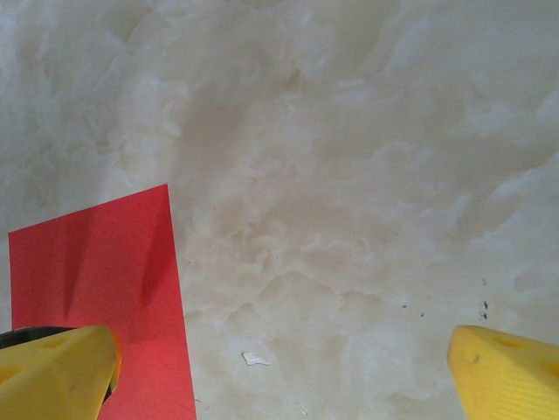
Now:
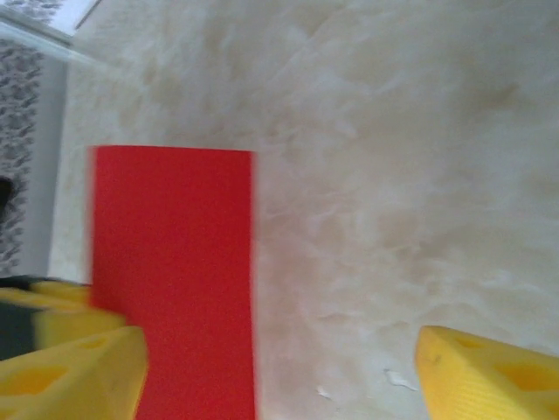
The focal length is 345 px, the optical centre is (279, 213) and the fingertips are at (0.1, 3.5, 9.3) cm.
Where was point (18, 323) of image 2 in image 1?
out of view
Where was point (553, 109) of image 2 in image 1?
[328, 87]
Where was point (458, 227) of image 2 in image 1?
[277, 203]
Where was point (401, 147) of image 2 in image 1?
[220, 138]
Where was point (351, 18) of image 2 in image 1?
[161, 21]
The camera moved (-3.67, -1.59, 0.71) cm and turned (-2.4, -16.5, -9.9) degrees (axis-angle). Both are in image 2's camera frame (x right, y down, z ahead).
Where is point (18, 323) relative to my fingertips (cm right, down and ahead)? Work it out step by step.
Same point in image 1: out of view, so can't triangulate
Estimated depth ≈ 14.9 cm
Right of the camera = (x − centre x) × depth ÷ focal length = (18 − 279) × 14.9 ÷ 345 = -11.3 cm
Down from the camera = (y − centre y) × depth ÷ focal length = (323 − 213) × 14.9 ÷ 345 = 4.8 cm
From the fingertips = (right, down, depth) − fingertips = (-11.3, 4.8, 14.9) − (0.1, 3.5, 9.3) = (-11.4, 1.3, 5.6) cm
Between the fingers? no
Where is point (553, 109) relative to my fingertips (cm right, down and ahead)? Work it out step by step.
Same point in image 1: (328, 87)
Lens distortion: small
Without the rotation = (328, 87) rotated by (2.4, 16.5, 9.9) degrees = (464, 78)
Disparity in x = 464 − 553 = -89 px
Pixels from centre = 464 − 279 = 185 px
Depth = (focal length × move right − pixels from centre × move ahead) ÷ disparity = (345 × (-3.67) − 185 × 0.71) ÷ (-89) = (-1266.15 − 131.35) ÷ (-89) = -1397.5 ÷ (-89) = 15.7 cm
Right of the camera = (x − centre x) × depth ÷ focal length = (553 − 279) × 15.7 ÷ 345 = 12.5 cm
Down from the camera = (y − centre y) × depth ÷ focal length = (109 − 213) × 15.7 ÷ 345 = -4.7 cm
From the fingertips = (right, down, depth) − fingertips = (12.5, -4.7, 15.7) − (0.1, 3.5, 9.3) = (12.4, -8.2, 6.4) cm
Between the fingers? no
